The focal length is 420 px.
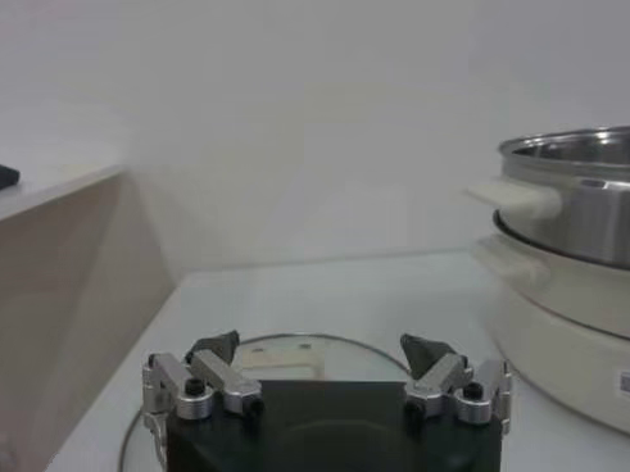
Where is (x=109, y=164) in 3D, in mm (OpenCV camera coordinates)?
(-337, -116, 681)

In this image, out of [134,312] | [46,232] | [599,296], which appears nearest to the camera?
[599,296]

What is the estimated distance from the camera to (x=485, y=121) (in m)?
0.70

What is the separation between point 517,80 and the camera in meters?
0.68

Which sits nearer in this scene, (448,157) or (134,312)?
(448,157)

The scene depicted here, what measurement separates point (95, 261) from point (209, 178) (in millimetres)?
266

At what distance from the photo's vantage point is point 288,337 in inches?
20.94

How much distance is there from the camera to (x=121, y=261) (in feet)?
2.49

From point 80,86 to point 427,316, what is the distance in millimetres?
628

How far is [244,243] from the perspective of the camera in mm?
754

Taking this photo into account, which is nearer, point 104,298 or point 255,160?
point 255,160

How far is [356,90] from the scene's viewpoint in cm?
67.5

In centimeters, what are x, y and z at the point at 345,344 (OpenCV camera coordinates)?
(3.7, 13.2, 51.4)

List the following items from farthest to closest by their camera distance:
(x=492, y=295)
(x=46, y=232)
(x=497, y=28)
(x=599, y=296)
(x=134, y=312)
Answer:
(x=134, y=312) → (x=46, y=232) → (x=497, y=28) → (x=492, y=295) → (x=599, y=296)

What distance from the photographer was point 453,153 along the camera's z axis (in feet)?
2.35

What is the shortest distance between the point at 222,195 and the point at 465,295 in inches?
16.56

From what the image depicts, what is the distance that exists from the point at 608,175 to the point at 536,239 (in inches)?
3.06

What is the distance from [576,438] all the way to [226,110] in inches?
24.00

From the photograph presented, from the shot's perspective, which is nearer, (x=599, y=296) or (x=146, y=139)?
(x=599, y=296)

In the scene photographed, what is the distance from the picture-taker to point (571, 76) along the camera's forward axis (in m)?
0.68

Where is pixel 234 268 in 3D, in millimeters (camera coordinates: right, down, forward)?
(-148, 59, 765)

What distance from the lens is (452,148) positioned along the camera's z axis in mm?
713

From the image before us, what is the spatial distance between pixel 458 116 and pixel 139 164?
53.5 centimetres
